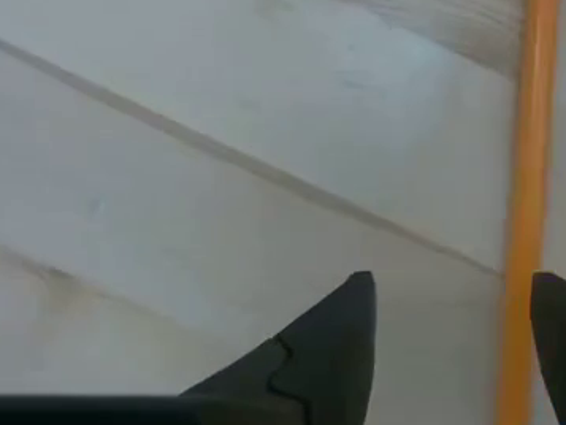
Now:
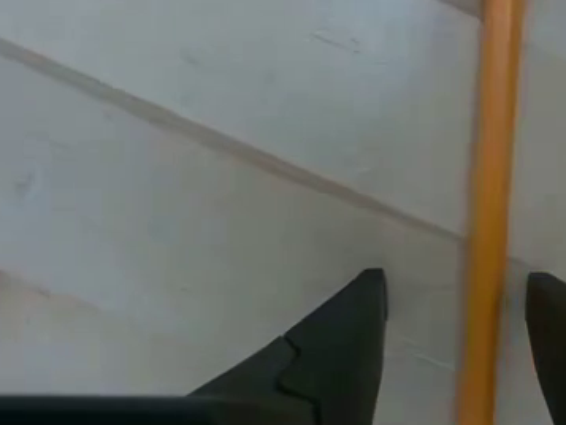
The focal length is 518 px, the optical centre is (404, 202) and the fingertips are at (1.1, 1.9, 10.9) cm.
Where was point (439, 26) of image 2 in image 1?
[457, 75]
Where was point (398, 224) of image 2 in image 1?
[439, 257]
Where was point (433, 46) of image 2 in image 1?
[453, 91]
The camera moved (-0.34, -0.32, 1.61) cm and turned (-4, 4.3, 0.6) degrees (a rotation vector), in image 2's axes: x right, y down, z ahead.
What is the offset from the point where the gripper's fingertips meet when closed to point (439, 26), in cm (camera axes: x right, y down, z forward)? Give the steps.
In image 1: (457, 75)
Lens distortion: small
Corrected for the turn = (457, 75) rotated by (4, -4.3, -0.6) degrees = (417, 36)
Disparity in x = 417 - 439 = -22 px
Pixels from centre = 417 - 404 = 13 px
Depth = (focal length × move right - pixels from centre × move ahead) / disparity = (518 × (-0.34) - 13 × 1.61) / (-22) = (-176.12 - 20.93) / (-22) = -197.05 / (-22) = 9.0 cm
Right of the camera = (x - centre x) × depth / focal length = (439 - 404) × 9.0 / 518 = 0.6 cm
Down from the camera = (y - centre y) × depth / focal length = (26 - 202) × 9.0 / 518 = -3.1 cm
Offset = (right, down, depth) - fingertips = (0.6, -3.1, 9.0) - (1.1, 1.9, 10.9) = (-0.5, -5.0, -1.9) cm
Is that point where the fingertips would close? no
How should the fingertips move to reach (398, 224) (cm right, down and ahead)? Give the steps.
In image 1: (439, 257)
Lens distortion: small
Corrected for the turn = (439, 257) rotated by (4, -4.3, -0.6) degrees = (400, 220)
Disparity in y = 220 - 224 = -4 px, too small to triangulate
Depth ≈ 9.2 cm
Right of the camera = (x - centre x) × depth / focal length = (398 - 404) × 9.2 / 518 = -0.1 cm
Down from the camera = (y - centre y) × depth / focal length = (224 - 202) × 9.2 / 518 = 0.4 cm
Offset = (right, down, depth) - fingertips = (-0.1, 0.4, 9.2) - (1.1, 1.9, 10.9) = (-1.2, -1.5, -1.7) cm
Is that point where the fingertips would close? no
